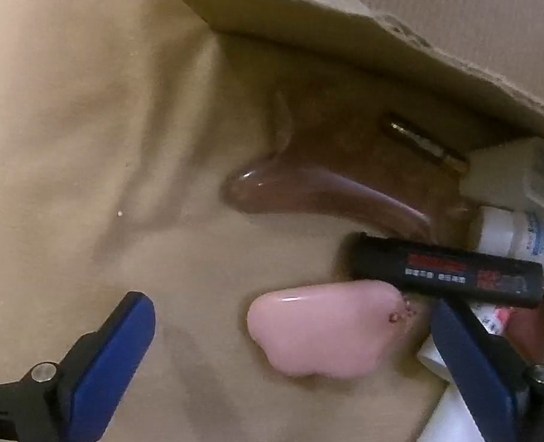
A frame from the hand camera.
How far from the camera would you say the point at (376, 79) is? Measure in meters. A rough figure will do. Format: JSON
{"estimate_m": 0.14}

Camera distance of the small white bottle near (531, 236)? Measure in meters. A rough figure will do. Format: JSON
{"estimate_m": 0.13}

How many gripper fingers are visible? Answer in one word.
Two

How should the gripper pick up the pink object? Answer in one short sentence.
Close the fingers gently around its sides and lift it straight up.

What depth does the camera see the black lighter-like bar near (447, 269) at? Measure in meters. A rough figure will do. Format: JSON
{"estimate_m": 0.13}

Give an estimate of the distance between the small white bottle near (531, 236) and the black lighter-like bar near (447, 269). Measure in meters. A rough figure will do. Format: JSON
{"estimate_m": 0.04}

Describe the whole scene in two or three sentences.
Several small items lie on a tan surface, including a smooth pink object, a dark bar with red markings and a shiny brown translucent item. More white items are clustered along the right side, and a cardboard edge runs across the top. Bluish-purple gripper fingers reach in from the lower corners.

